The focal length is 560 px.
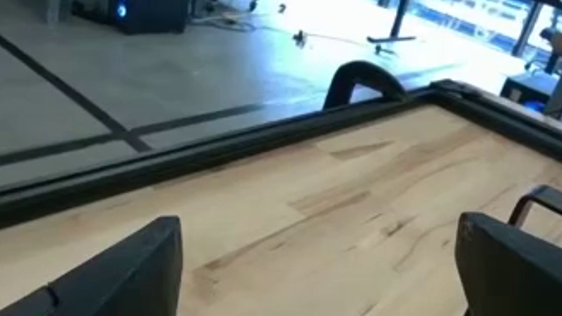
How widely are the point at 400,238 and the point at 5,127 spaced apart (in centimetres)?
187.8

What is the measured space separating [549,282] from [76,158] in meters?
1.969

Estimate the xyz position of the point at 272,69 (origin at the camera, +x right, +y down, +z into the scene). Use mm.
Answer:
(-52, -516, 3199)

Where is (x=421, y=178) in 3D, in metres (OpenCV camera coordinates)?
(0.145, 0.021, 0.578)

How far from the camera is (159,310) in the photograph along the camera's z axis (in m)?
0.091

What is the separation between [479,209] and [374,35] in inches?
136.13

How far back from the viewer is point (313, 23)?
13.083ft

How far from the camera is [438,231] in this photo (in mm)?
489

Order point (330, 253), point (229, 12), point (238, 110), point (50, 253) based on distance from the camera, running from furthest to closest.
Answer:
point (229, 12) > point (238, 110) > point (330, 253) > point (50, 253)

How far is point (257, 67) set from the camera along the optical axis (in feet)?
10.392

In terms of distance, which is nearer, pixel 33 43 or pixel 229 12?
pixel 33 43

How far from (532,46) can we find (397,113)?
10.927 feet

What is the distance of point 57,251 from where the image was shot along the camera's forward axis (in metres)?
0.354

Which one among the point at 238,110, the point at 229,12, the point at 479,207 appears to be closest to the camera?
the point at 479,207

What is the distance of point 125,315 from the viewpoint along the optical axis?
77 millimetres

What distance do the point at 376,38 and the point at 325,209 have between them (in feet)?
11.115

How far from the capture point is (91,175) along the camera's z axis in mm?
417

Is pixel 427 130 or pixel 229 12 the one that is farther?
pixel 229 12

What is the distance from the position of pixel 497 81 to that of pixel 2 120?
8.447ft

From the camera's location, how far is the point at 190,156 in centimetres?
47.9

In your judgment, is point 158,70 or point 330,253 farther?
point 158,70

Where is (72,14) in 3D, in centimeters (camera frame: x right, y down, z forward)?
(-125.2, -86.2, 326.1)

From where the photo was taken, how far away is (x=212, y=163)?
1.637ft
